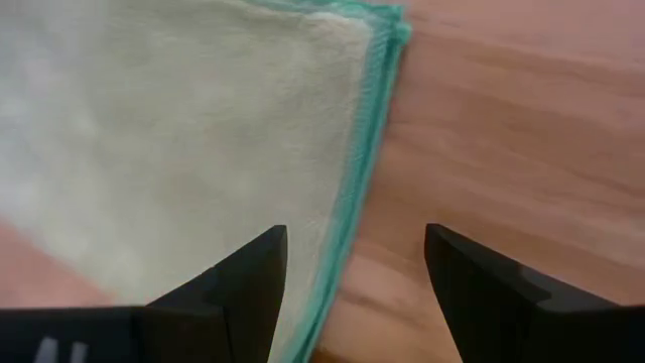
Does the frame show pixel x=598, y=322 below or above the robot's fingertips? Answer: below
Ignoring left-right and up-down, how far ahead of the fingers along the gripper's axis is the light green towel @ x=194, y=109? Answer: approx. 50 millimetres
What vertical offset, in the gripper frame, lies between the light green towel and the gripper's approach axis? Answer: 36 millimetres up
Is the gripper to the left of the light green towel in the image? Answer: no
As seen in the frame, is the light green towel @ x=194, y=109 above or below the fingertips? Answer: above
